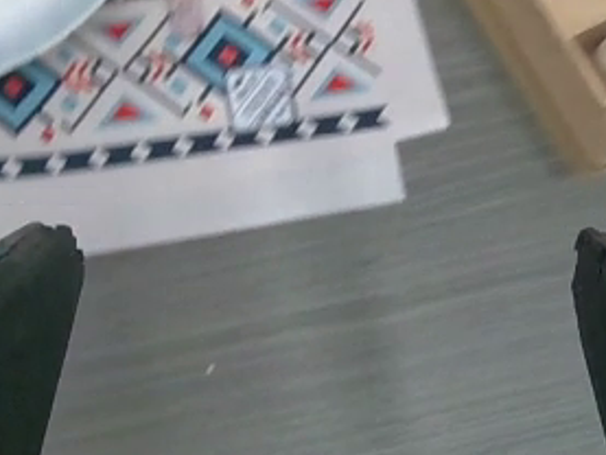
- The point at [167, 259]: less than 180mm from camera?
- no
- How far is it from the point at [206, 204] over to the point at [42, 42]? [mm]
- 94mm
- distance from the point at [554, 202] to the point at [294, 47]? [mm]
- 134mm
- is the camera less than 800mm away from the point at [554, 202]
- yes
